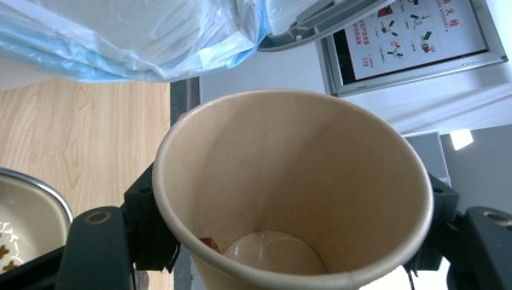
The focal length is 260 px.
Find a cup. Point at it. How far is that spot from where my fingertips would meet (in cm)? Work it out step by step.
Where the fingertips would meet: at (276, 160), depth ~ 11.2 cm
Cup: at (295, 186), depth ~ 13.6 cm
Forward = object depth - fingertip depth = 13.6 - 11.2 = 2.4 cm
Right of the fingertips ~ 1.2 cm
Down from the fingertips ~ 1.5 cm
Distance = sqrt(forward**2 + right**2 + down**2) = sqrt(2.4**2 + 1.2**2 + 1.5**2) = 3.1 cm
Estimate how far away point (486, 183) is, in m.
1.761
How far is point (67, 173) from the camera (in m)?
0.303
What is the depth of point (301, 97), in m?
0.103
